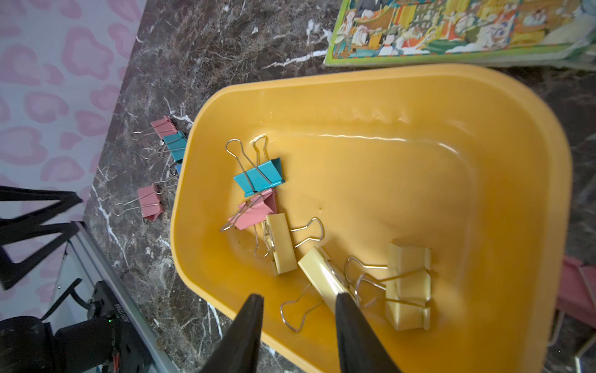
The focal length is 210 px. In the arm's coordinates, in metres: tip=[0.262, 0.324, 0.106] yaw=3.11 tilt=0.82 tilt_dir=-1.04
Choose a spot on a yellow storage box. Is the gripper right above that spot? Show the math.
Yellow storage box: at (484, 145)
Going straight down, the gripper lands at: (343, 278)
Offset right in the image ≈ 0.091 m
Offset up in the image ≈ 0.079 m
Image right, in the arm's axes = (cos(yaw), sin(yaw)) = (cos(3.11), sin(3.11)) = (-1.000, 0.032)
Image up, in the arm's axes = (-sin(yaw), cos(yaw)) = (-0.032, -1.000)
Move = offset right * image right + offset up * image up = 0.091 * (-1.000, 0.032) + 0.079 * (-0.032, -1.000) = (-0.094, -0.076) m
New position = tip + move = (0.262, 0.324) + (-0.094, -0.076) = (0.168, 0.248) m
Distance to move = sqrt((-0.094)^2 + (-0.076)^2) = 0.121 m
Lined up (within 0.02 m)? 0.121 >= 0.02, so no
